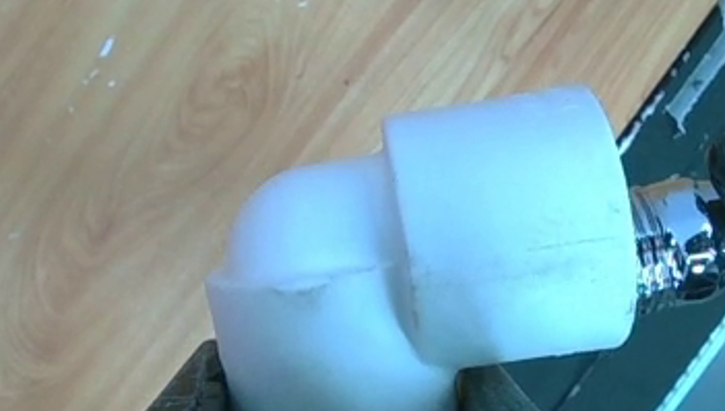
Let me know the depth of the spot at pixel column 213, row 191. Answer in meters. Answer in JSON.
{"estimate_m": 0.368}
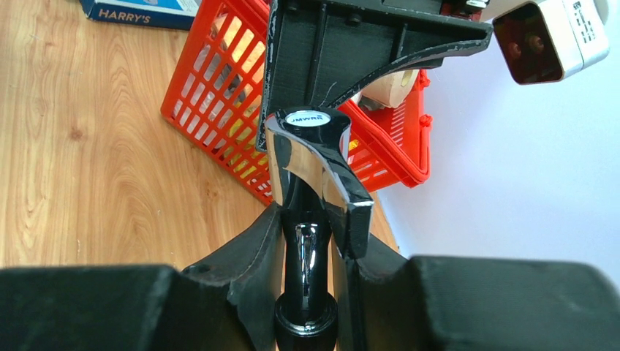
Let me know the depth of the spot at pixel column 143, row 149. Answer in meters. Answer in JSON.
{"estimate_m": 0.404}
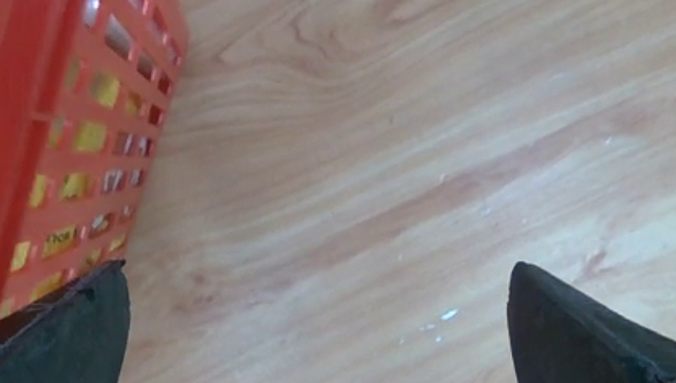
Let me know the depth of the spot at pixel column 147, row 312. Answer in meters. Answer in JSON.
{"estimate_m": 0.352}
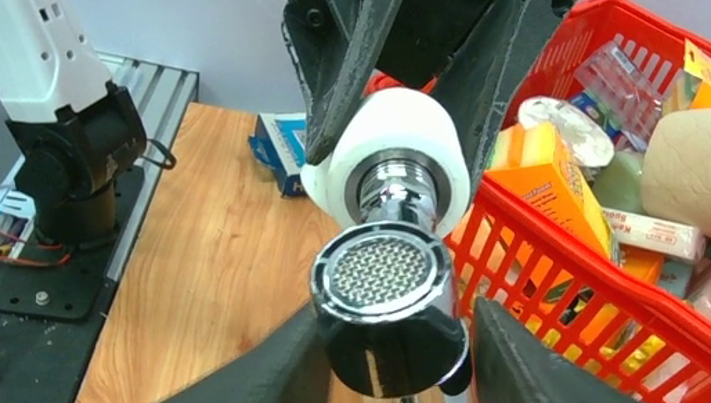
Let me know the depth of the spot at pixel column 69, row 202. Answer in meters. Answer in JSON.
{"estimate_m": 0.500}
